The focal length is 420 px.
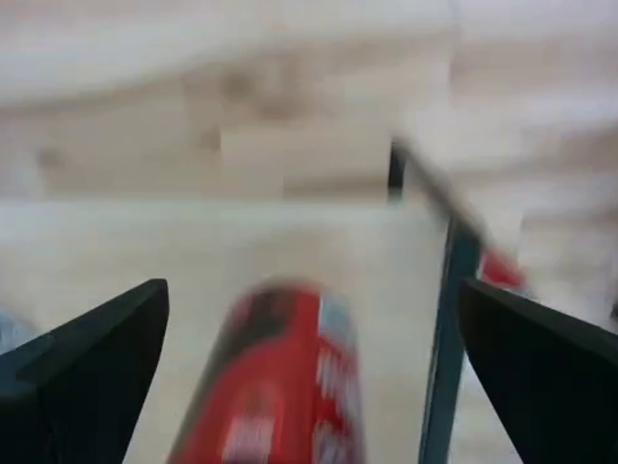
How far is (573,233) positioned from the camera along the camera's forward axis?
1.106ft

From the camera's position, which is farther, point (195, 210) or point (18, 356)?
point (195, 210)

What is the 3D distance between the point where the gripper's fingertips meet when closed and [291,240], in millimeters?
86

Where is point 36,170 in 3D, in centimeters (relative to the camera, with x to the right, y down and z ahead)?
(-23.5, -5.3, 34.4)

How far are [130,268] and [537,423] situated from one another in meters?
0.18

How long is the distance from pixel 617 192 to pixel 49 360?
378 millimetres

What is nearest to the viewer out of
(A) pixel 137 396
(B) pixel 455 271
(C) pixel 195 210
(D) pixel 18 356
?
(D) pixel 18 356

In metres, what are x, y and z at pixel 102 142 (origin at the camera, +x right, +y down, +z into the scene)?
(-0.170, -0.074, 0.331)

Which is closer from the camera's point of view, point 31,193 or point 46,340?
point 46,340

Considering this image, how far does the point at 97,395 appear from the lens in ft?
0.23

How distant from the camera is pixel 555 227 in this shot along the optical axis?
336 millimetres

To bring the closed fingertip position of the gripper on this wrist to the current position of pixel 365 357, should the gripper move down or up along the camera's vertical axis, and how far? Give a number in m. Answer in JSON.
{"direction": "down", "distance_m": 0.046}

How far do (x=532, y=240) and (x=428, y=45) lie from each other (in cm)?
17.2

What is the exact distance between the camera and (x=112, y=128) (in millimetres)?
326

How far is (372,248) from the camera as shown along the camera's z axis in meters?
0.19

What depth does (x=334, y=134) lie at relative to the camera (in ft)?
1.05

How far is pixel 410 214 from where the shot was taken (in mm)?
181

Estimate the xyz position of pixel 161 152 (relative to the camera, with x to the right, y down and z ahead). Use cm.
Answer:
(-12.0, -6.4, 33.2)

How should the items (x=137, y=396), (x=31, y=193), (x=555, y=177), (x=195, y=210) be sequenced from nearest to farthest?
(x=137, y=396), (x=195, y=210), (x=555, y=177), (x=31, y=193)

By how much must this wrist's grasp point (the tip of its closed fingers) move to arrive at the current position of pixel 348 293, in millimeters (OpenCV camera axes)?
(15, 11, 91)

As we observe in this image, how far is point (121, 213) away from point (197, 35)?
168 mm

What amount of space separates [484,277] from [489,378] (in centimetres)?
14.7

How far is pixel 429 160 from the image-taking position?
1.057 feet

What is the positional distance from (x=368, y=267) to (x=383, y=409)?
0.09m

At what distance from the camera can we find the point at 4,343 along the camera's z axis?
7.90 inches

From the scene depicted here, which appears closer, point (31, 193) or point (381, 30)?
point (381, 30)

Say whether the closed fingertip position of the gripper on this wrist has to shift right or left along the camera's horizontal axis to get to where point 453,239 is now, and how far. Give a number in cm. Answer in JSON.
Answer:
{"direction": "right", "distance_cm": 4.9}
